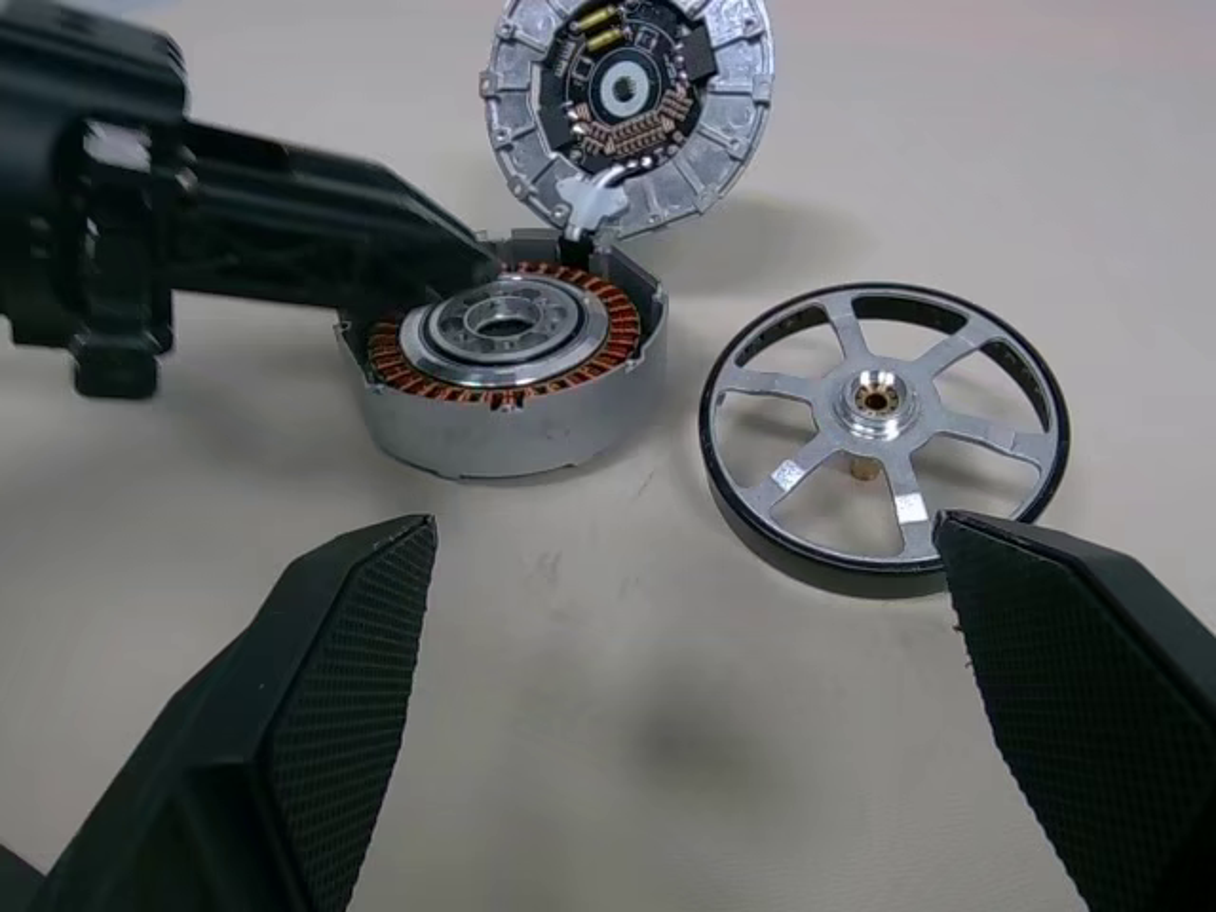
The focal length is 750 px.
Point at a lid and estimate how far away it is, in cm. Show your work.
Pixel: (627, 109)
Opposite edges: (487, 120), (766, 120)
Size in pixels = 766 - 487 = 279 px
Physical size ≈ 9.0 cm
Depth = focal length × physical size / size in pixels = 750 × 9.0 / 279 = 24.2 cm
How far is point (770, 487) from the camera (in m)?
0.172
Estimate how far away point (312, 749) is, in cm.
6.2
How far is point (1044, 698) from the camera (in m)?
0.077
